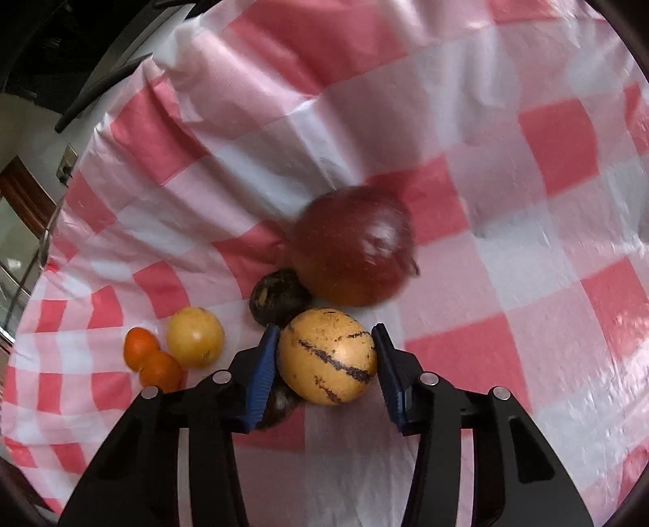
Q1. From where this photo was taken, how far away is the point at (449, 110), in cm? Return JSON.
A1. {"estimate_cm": 9.1}

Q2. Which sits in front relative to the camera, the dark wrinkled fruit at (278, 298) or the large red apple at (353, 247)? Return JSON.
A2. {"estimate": "large red apple"}

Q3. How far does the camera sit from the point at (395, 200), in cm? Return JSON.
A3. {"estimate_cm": 11.2}

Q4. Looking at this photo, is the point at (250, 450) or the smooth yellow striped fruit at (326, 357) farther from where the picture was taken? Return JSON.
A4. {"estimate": "point at (250, 450)"}

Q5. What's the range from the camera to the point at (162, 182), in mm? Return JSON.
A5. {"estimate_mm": 120}

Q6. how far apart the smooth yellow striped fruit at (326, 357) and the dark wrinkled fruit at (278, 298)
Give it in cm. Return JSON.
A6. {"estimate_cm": 6.7}

